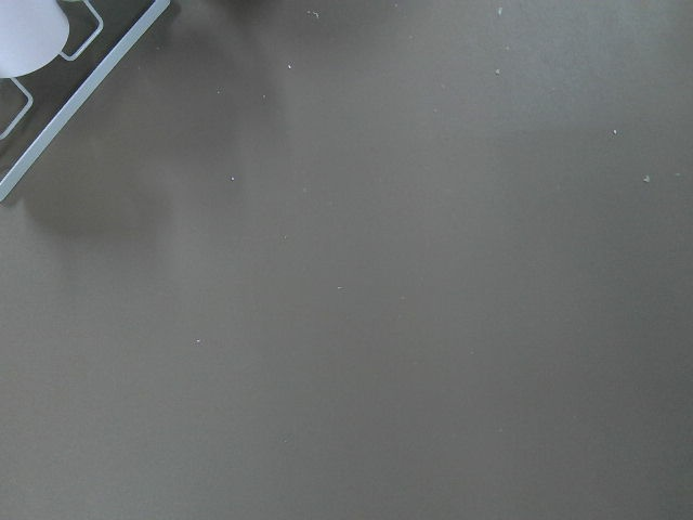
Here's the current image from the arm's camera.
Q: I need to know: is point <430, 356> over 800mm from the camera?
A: no
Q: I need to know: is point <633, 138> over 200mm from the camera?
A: yes
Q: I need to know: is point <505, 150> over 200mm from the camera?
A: yes
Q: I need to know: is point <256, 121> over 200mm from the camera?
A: yes
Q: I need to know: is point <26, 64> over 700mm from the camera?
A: no
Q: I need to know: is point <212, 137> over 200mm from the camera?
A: yes
